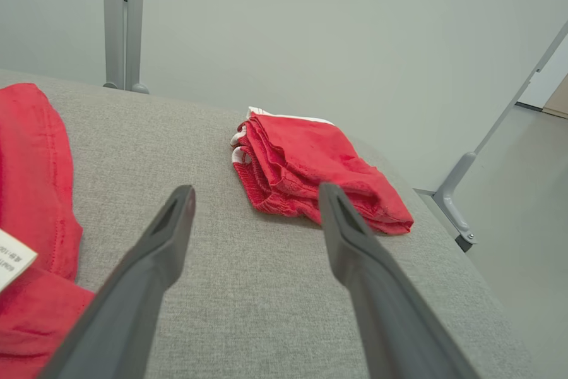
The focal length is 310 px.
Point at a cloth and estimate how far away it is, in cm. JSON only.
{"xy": [294, 153], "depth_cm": 26.4}
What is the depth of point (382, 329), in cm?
6.3
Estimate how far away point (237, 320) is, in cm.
19.0
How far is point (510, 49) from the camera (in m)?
0.75
